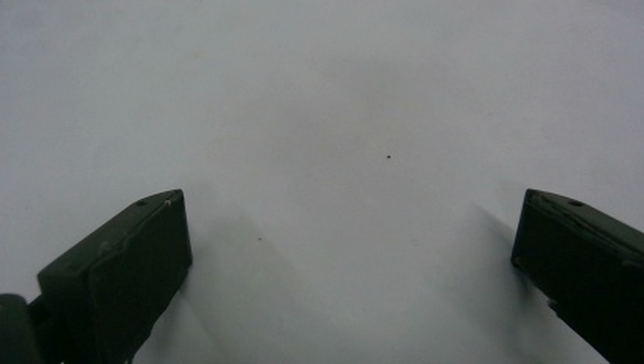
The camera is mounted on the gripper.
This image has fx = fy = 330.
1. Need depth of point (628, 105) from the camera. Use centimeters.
Point (628, 105) sits about 11.9 cm away.
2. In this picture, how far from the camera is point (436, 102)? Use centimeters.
About 12.0 cm.
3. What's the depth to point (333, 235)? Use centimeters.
Its depth is about 9.9 cm.
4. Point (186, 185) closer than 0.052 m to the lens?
No
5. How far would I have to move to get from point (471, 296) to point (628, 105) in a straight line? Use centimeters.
Close to 9.5 cm.
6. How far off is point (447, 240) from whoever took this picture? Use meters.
Its depth is about 0.098 m.
